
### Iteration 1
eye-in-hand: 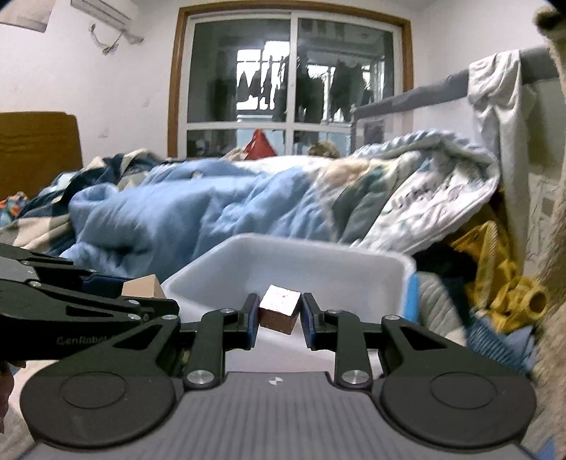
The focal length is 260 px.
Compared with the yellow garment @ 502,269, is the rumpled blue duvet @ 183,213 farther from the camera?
Yes.

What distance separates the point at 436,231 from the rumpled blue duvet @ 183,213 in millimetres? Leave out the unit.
411


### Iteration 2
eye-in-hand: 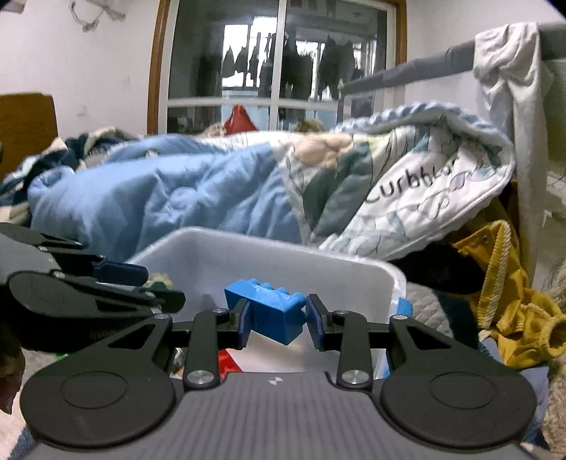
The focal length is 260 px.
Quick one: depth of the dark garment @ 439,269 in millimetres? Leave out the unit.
287

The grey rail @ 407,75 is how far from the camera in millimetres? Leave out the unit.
610

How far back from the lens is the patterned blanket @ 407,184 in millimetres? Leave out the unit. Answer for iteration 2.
321

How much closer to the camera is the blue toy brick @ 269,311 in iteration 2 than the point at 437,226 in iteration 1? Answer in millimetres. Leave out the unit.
241

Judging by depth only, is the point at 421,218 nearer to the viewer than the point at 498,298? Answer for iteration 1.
No.

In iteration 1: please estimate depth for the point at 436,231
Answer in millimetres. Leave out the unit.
363

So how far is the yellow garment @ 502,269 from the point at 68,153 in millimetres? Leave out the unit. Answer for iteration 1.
2183

